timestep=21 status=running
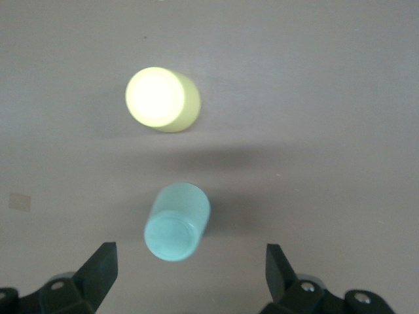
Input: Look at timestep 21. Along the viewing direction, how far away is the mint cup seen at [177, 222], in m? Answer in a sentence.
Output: The mint cup seen at [177, 222] sits about 0.255 metres away.
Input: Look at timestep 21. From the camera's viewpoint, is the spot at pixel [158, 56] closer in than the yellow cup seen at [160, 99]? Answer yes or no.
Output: no
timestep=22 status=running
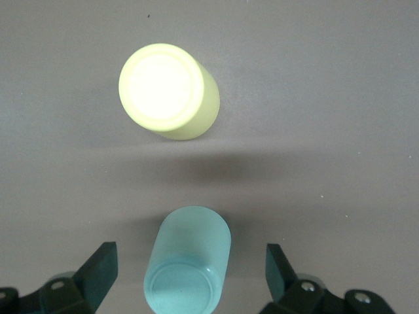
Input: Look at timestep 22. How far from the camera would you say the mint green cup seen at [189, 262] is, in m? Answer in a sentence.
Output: It's 0.174 metres away.
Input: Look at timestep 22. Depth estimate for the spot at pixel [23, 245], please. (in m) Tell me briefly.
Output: Estimated at 0.267 metres.
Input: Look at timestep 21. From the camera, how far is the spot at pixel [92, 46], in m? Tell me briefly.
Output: Roughly 0.312 metres.
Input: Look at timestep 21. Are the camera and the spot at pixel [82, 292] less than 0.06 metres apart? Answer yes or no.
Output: no
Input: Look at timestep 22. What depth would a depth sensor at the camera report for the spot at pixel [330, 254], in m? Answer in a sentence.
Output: The camera is 0.254 metres from the spot at pixel [330, 254].
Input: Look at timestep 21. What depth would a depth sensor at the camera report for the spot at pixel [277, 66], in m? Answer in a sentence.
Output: Its depth is about 0.311 metres.
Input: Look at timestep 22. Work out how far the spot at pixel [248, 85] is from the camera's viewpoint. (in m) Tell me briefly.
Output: Roughly 0.240 metres from the viewpoint.
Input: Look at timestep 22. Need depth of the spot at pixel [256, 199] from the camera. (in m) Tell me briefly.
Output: 0.252 metres or so.
